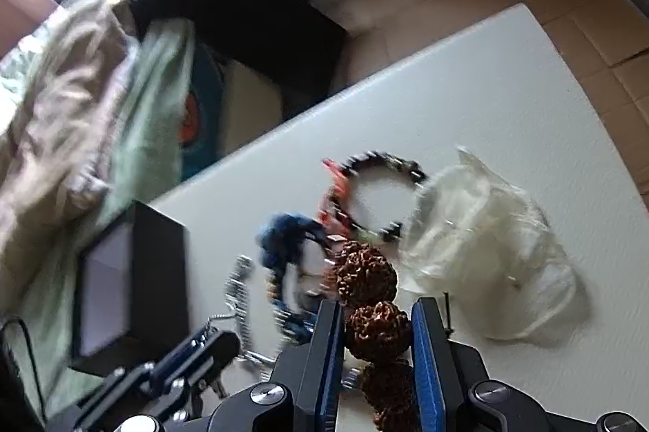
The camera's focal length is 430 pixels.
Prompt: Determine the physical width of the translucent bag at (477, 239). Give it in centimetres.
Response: Best guess: 6.4 cm.

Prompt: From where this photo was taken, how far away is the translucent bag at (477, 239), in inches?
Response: 7.5 in or so.

